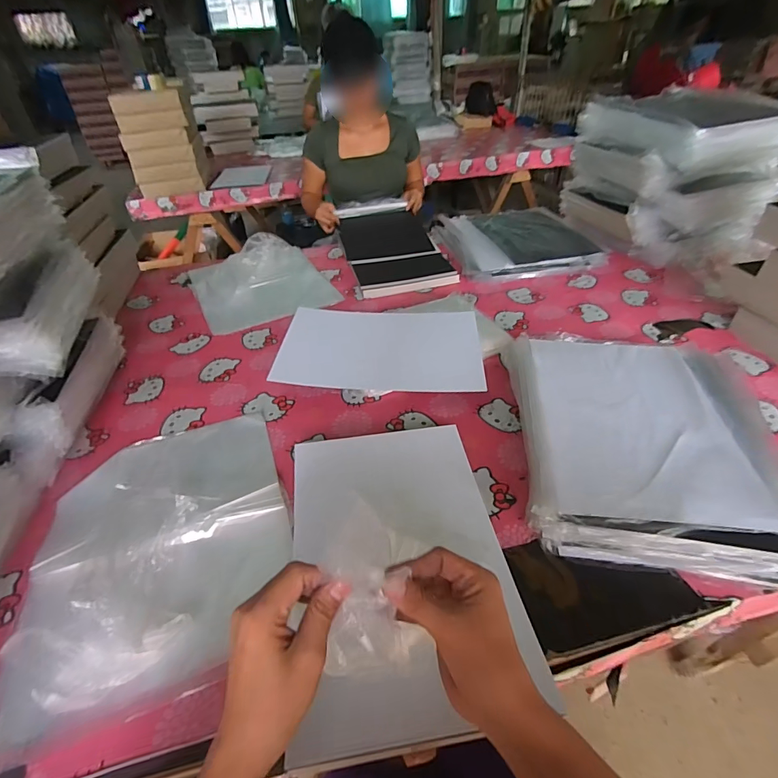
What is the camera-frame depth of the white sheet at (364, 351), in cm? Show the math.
Edges: (275, 356), (483, 360)
Real span across the line of sight ≈ 41.3 cm
Apparent span = √((483 - 275)² + (360 - 356)²) = 208 px
Focal length ≈ 420 px
Distance from the camera = focal length · real span / apparent span = 420 · 41.3 / 208 = 83.4 cm
